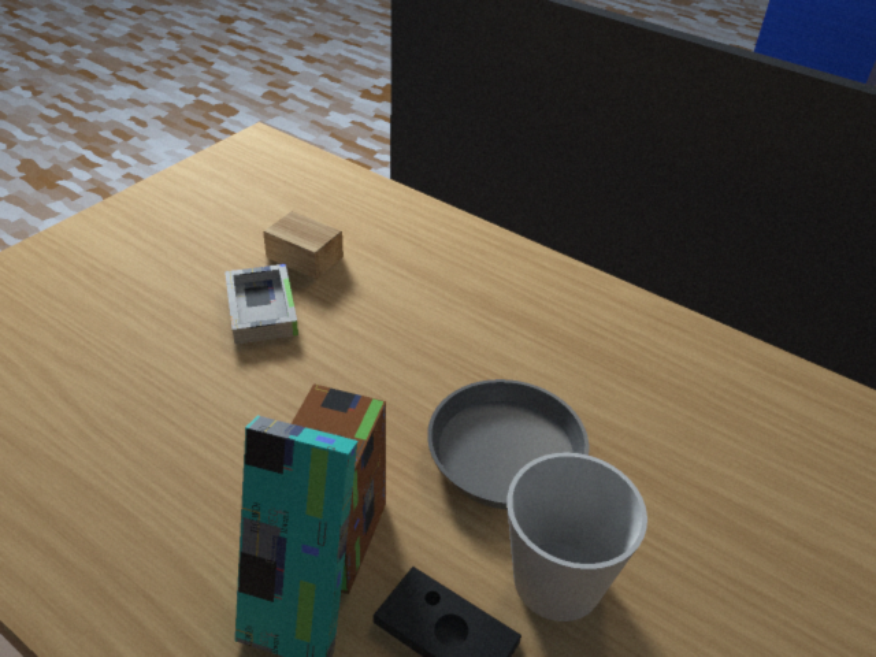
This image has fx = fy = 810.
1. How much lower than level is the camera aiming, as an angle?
42 degrees
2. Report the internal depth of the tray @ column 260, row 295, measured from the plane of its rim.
1.1 cm
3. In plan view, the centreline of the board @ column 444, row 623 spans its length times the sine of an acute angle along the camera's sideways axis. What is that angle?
58 degrees
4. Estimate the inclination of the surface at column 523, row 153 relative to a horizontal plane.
90 degrees
